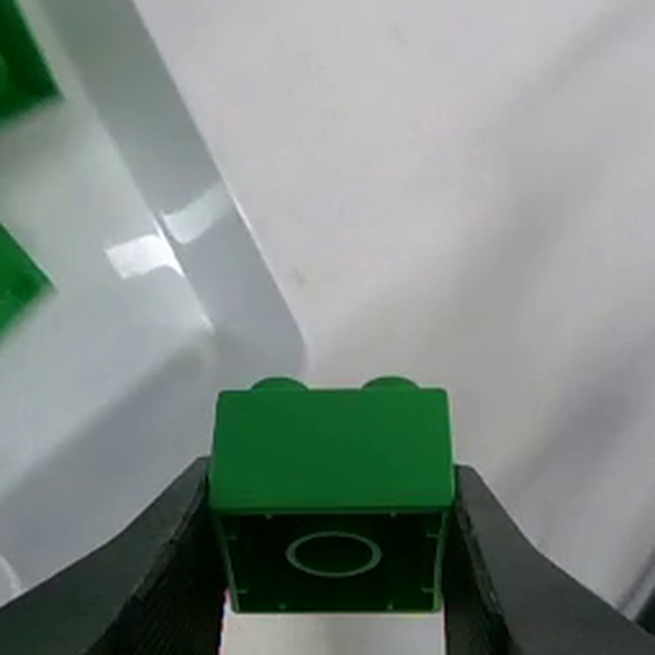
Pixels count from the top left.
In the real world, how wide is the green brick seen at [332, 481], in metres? 0.030 metres.
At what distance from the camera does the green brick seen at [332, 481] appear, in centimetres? 12.6 centimetres.
